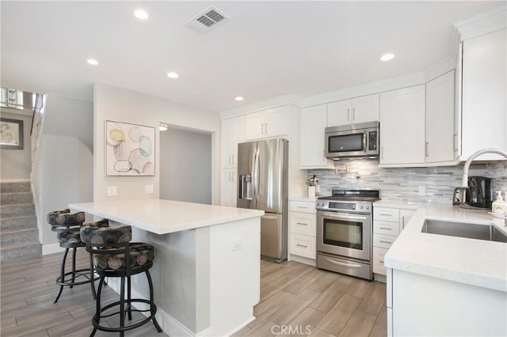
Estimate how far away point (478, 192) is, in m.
2.33
